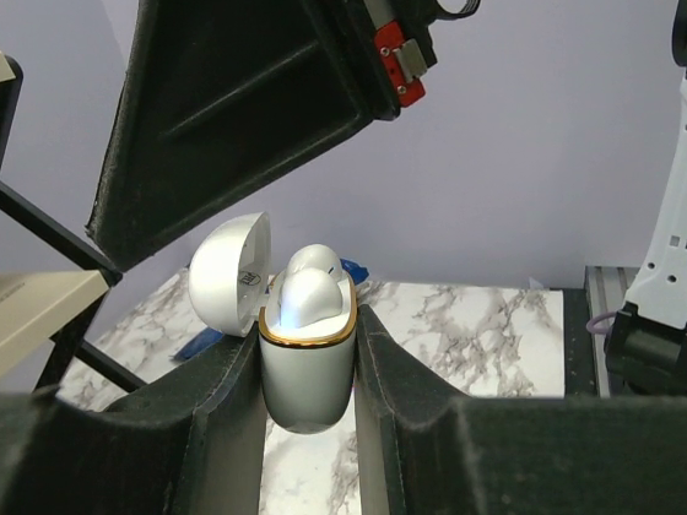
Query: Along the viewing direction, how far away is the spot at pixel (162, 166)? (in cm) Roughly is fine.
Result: 12 centimetres
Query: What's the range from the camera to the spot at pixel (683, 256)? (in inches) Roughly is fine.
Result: 15 inches
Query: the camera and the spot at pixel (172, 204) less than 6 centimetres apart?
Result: No
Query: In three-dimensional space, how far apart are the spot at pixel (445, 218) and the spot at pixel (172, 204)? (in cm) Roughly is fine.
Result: 67 centimetres
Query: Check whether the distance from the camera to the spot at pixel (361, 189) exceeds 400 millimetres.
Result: Yes
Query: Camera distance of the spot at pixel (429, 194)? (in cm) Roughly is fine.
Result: 75 centimetres
